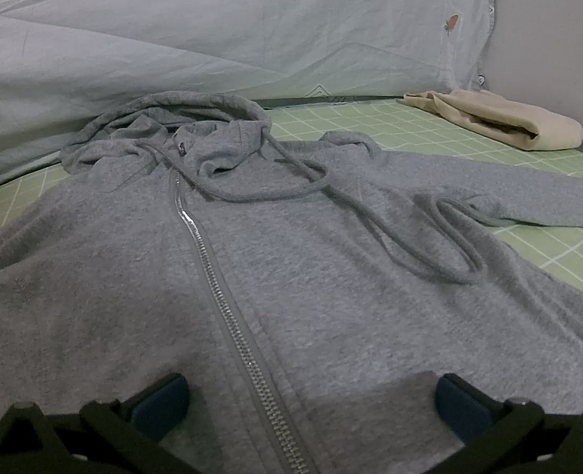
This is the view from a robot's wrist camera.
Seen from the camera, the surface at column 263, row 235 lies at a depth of 24.4 cm.
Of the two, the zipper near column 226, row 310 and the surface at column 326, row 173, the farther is the surface at column 326, row 173.
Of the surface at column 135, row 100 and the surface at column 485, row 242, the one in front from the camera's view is the surface at column 485, row 242.
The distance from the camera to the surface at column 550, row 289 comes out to 18.5 cm.
